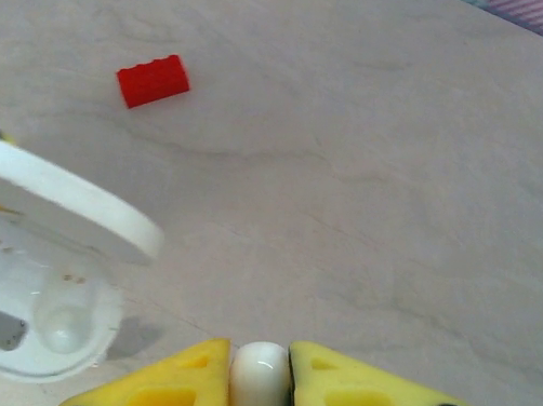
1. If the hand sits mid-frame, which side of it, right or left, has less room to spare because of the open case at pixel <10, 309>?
left
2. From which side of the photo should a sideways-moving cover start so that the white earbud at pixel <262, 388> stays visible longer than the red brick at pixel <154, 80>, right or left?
left
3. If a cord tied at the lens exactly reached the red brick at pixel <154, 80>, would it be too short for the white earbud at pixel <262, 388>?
no
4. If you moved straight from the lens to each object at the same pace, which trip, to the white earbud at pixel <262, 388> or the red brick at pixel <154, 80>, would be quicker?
the white earbud
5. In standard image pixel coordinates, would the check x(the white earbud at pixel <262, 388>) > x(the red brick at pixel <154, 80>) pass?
yes
